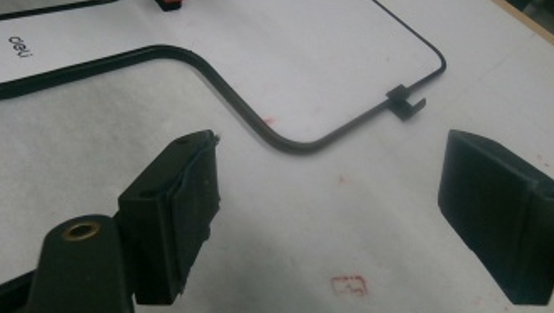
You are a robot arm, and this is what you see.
the depth at the board near <199, 61>? Answer in a sentence. Answer: It's roughly 0.173 meters from the lens.
the depth at the surface at <543, 293>? Answer in a sentence. Answer: It's roughly 0.070 meters from the lens.
the depth at the surface at <192, 84>? Answer in a sentence. Answer: It's roughly 0.168 meters from the lens.
the depth at the surface at <165, 66>? Answer in a sentence. Answer: It's roughly 0.170 meters from the lens.
the depth at the surface at <450, 164>? Answer in a sentence. Answer: It's roughly 0.092 meters from the lens.
the depth at the surface at <319, 7>? Answer in a sentence. Answer: It's roughly 0.236 meters from the lens.
